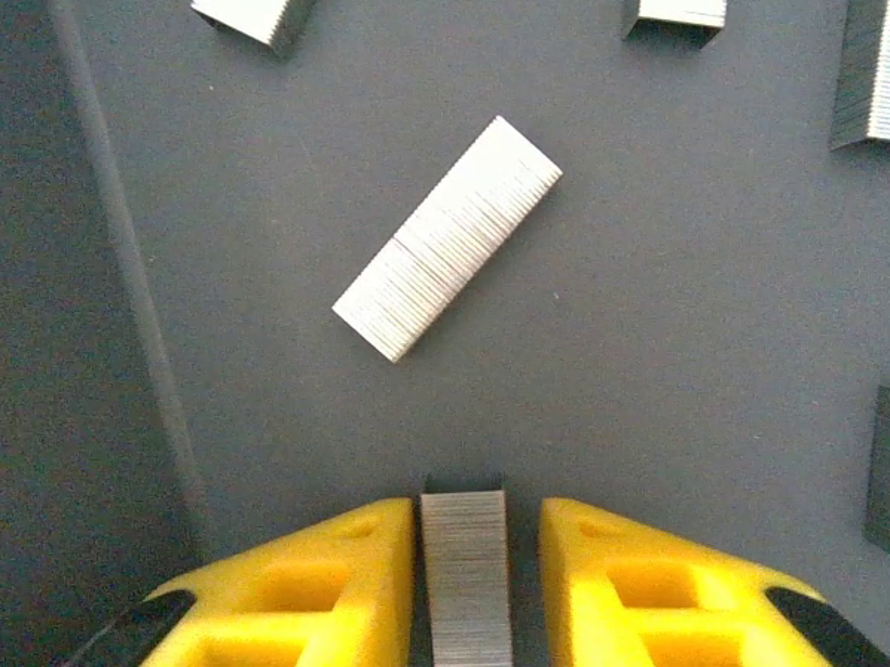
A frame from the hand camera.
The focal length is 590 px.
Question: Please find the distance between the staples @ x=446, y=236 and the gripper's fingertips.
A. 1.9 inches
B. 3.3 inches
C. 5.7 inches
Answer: A

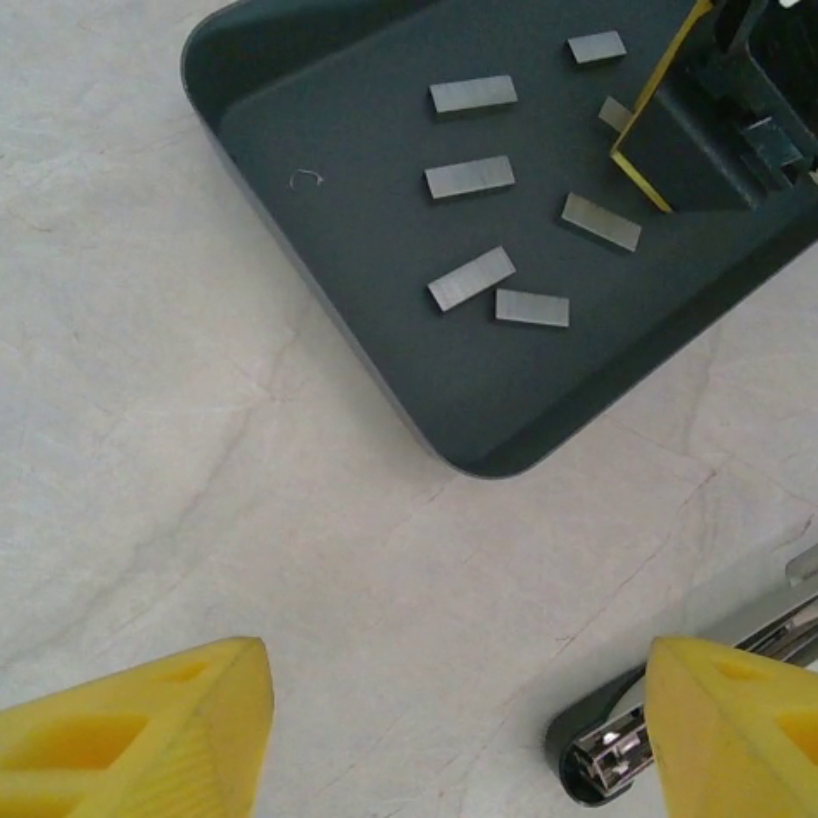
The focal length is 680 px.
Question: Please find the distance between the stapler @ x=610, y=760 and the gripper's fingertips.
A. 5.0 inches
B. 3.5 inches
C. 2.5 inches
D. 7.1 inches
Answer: D

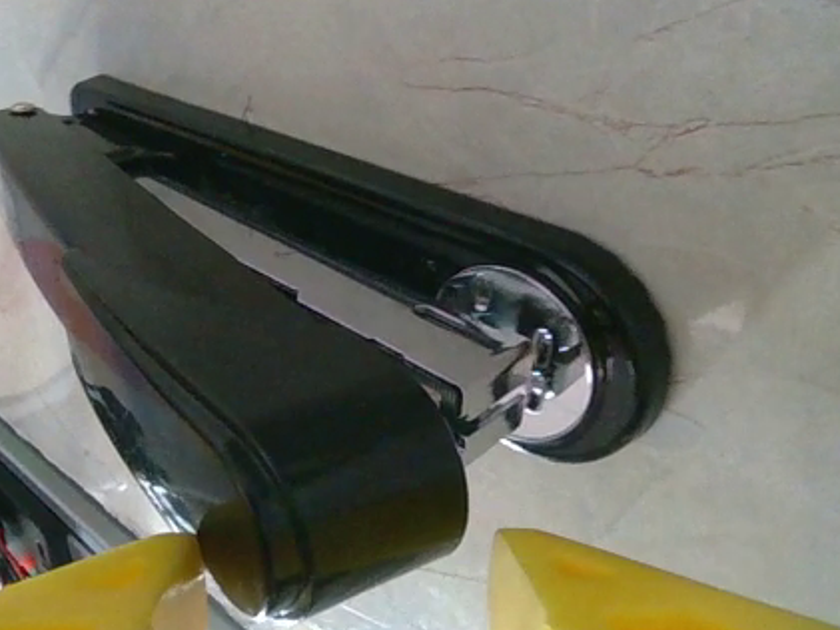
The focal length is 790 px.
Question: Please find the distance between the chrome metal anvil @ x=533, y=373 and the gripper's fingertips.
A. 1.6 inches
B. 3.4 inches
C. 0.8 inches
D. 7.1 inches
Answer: A

